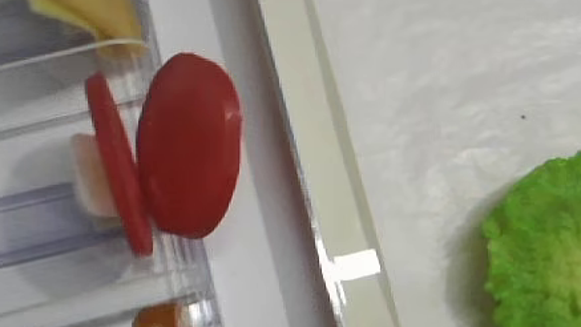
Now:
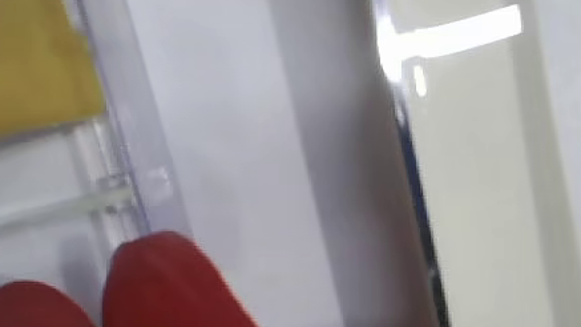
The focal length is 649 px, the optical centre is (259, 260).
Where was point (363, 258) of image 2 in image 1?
[253, 128]
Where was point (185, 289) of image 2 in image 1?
[184, 60]
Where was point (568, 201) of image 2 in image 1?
[337, 100]
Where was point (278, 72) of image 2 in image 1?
[214, 52]
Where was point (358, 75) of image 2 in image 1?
[247, 53]
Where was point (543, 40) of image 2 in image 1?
[319, 40]
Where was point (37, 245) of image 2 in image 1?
hidden
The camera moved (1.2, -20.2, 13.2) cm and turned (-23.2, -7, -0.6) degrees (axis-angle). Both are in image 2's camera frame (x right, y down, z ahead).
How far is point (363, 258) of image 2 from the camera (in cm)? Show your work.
Same point in image 1: (253, 128)
Lens distortion: small
Without the rotation = (253, 128) rotated by (23.2, 7, 0.6) degrees = (344, -192)
Parallax in y = -192 - 258 = -450 px
Pixels from centre = -192 - 260 = -452 px
Depth = (focal length * move down - pixels from centre * move ahead) / parallax = (649 * (-20.2) - (-452) * 13.2) / (-450) = (-13109.8 - (-5966.4)) / (-450) = -7143.4 / (-450) = 15.9 cm
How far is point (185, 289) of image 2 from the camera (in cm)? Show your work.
Same point in image 1: (184, 60)
Lens distortion: small
Without the rotation = (184, 60) rotated by (23.2, 7, 0.6) degrees = (260, -289)
Parallax in y = -289 - 289 = -578 px
Pixels from centre = -289 - 260 = -549 px
Depth = (focal length * move down - pixels from centre * move ahead) / parallax = (649 * (-20.2) - (-549) * 13.2) / (-578) = (-13109.8 - (-7246.8)) / (-578) = -5863 / (-578) = 10.1 cm
